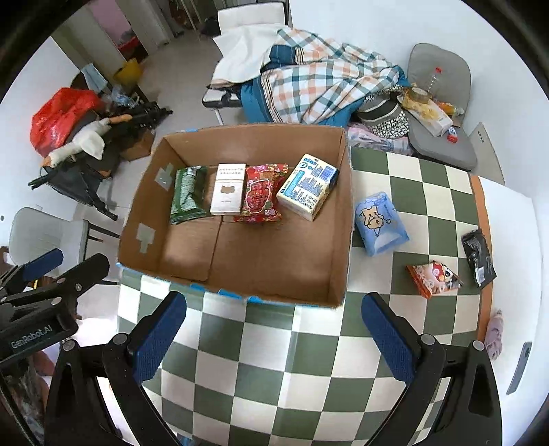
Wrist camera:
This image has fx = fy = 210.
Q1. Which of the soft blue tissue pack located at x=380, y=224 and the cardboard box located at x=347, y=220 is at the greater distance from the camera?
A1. My answer is the soft blue tissue pack.

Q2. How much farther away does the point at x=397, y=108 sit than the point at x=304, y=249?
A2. Roughly 37.1cm farther from the camera.

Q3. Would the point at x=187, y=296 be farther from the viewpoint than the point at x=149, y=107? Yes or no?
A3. no

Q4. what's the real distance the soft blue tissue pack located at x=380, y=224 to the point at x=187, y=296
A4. roughly 35.6cm

